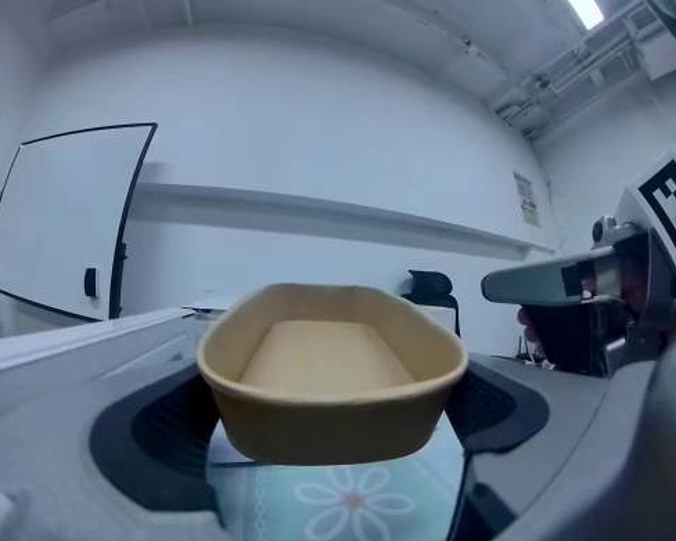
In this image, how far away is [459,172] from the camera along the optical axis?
1.33 meters

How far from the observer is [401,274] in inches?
49.44

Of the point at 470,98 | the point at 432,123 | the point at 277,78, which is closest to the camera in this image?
the point at 277,78

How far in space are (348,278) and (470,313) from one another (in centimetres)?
100.5

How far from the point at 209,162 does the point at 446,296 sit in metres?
1.54

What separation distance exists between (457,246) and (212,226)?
1593mm

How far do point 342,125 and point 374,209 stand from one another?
0.56 metres

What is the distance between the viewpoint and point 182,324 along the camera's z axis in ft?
0.61

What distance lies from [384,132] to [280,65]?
0.84 meters

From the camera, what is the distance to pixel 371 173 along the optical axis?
1106 millimetres

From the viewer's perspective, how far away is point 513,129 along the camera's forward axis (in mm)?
1788

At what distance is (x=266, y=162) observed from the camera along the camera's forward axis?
93.6 cm

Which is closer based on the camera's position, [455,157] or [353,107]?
[353,107]

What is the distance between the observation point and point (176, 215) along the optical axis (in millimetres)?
905

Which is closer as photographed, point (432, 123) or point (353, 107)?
point (353, 107)

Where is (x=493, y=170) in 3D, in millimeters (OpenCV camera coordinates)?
(1392, -867, 1492)

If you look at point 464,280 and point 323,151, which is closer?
point 323,151

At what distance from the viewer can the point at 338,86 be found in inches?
43.41

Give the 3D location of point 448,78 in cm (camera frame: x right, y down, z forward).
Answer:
(109.7, -186.9, 143.8)

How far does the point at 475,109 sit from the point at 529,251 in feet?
5.08

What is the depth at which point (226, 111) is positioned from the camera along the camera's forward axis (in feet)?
2.90

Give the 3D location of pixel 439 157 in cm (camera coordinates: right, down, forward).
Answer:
(73.2, -80.3, 128.7)

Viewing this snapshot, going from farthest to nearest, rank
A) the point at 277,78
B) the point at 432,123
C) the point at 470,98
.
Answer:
1. the point at 470,98
2. the point at 432,123
3. the point at 277,78
